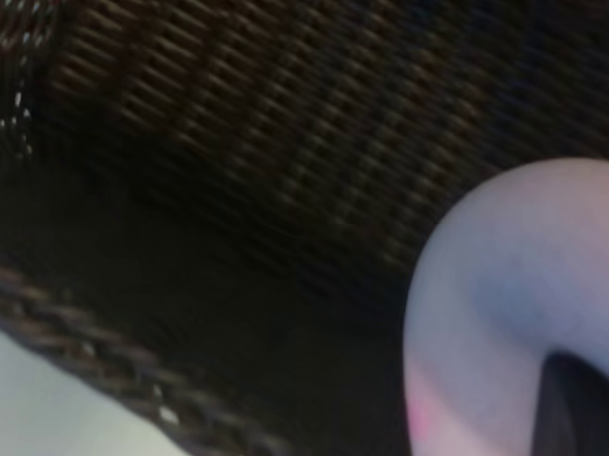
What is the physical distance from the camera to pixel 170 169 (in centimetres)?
24.9

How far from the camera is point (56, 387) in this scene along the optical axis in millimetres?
256

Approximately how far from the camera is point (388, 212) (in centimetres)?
23.9

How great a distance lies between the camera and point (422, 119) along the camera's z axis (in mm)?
238

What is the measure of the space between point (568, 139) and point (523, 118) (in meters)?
0.016

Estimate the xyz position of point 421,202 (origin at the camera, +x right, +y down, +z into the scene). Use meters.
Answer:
(0.040, -0.009, 0.238)

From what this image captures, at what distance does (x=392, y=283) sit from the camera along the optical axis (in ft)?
0.784

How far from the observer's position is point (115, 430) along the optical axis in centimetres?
25.3

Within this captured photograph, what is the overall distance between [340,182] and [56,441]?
5.40 inches

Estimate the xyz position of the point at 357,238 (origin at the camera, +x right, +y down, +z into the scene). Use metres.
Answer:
(0.018, 0.003, 0.240)

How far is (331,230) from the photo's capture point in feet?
0.792

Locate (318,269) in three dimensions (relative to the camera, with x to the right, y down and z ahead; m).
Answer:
(0.005, 0.014, 0.241)

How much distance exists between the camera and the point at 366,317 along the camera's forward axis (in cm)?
23.7

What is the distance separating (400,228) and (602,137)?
0.072 metres

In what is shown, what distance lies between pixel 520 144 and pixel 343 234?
2.62 inches

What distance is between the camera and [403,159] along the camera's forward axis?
0.239m
